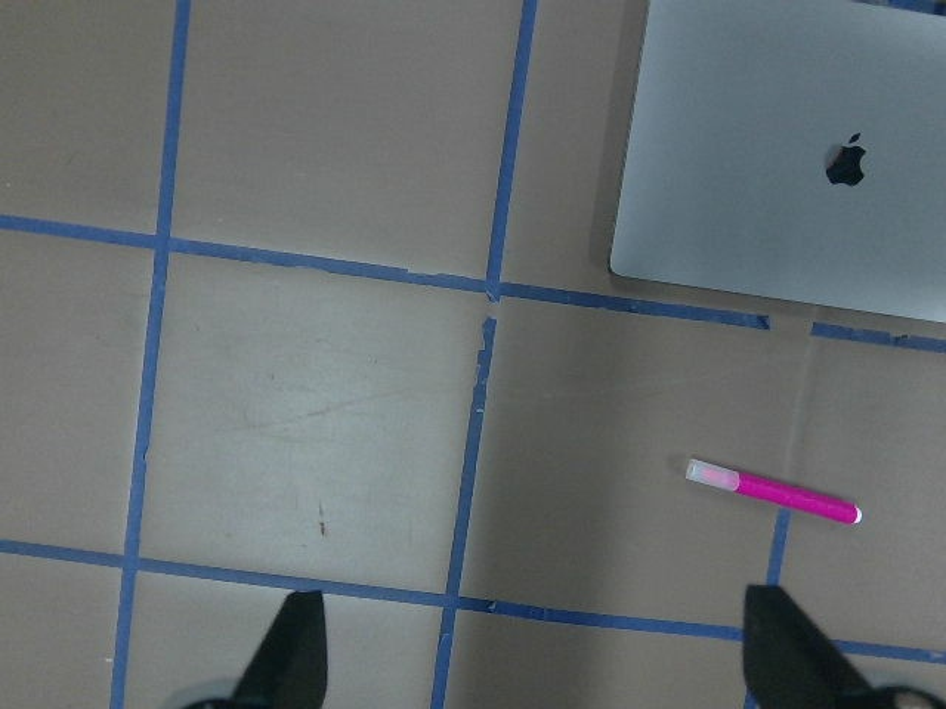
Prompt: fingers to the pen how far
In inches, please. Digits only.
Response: 15.8

